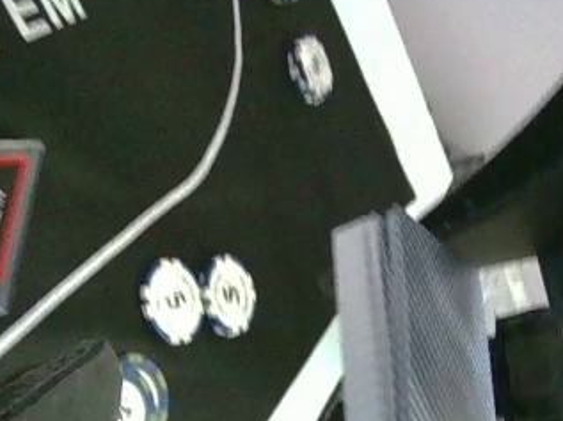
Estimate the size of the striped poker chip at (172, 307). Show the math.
True size ≈ 4.2 cm
Edges: (172, 258), (172, 345)
Size in pixels = 345 − 258 = 87 px
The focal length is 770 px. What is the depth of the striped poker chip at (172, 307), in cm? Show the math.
Depth = focal length × true size / size in pixels = 770 × 4.2 / 87 = 37.2 cm
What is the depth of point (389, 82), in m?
0.629
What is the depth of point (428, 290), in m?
0.220
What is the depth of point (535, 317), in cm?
49.0
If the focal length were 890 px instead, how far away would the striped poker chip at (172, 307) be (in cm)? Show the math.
Depth = focal length × true size / size in pixels = 890 × 4.2 / 87 = 43.0 cm
